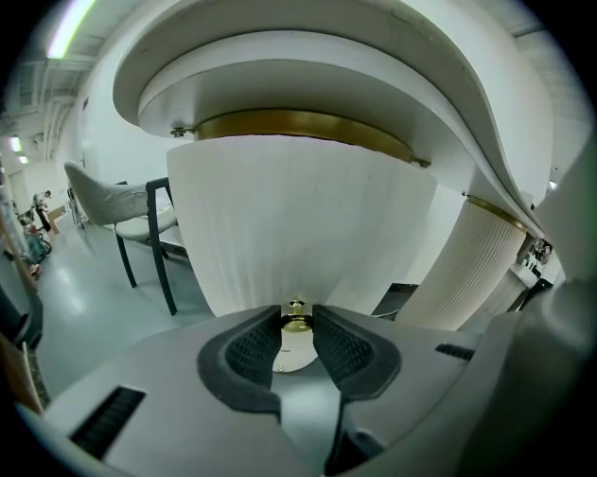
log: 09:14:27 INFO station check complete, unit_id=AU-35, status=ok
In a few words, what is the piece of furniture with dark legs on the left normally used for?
Sitting on.

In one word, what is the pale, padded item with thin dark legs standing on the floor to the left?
Chair

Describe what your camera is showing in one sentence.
My gripper's two dark jaws are in front of a white curved piece of furniture with gold trim and a small brass knob, in a bright room with a chair off to the left.

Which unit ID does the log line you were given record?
The log line records unit ID AU-35.

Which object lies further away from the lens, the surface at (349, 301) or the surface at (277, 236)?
The surface at (349, 301).

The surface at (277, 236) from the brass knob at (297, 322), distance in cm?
About 6.7 cm.

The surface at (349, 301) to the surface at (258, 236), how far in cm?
About 9.1 cm.

